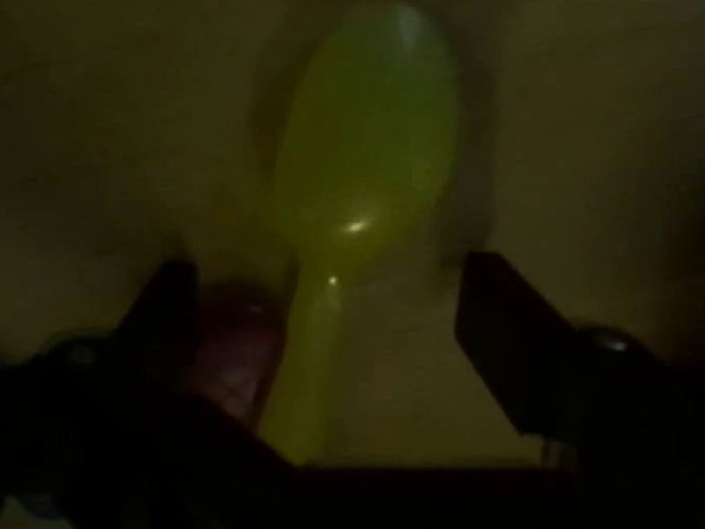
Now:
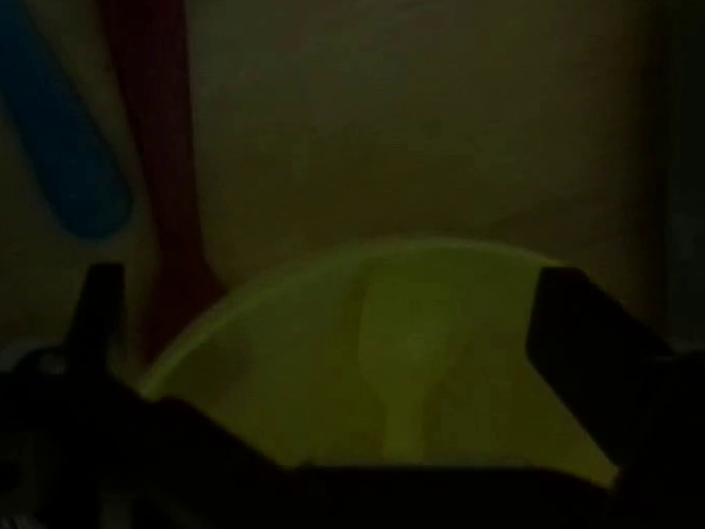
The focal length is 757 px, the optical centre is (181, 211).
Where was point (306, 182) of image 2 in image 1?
hidden
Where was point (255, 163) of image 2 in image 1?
hidden
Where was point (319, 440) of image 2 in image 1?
out of view
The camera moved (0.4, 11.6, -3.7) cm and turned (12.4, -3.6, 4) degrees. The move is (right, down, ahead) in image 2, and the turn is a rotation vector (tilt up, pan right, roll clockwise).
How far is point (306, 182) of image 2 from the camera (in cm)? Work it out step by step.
Match in image 1: hidden, so can't triangulate
Estimated depth ≈ 22.0 cm
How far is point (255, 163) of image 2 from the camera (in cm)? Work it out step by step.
Match in image 1: hidden, so can't triangulate
Estimated depth ≈ 21.6 cm
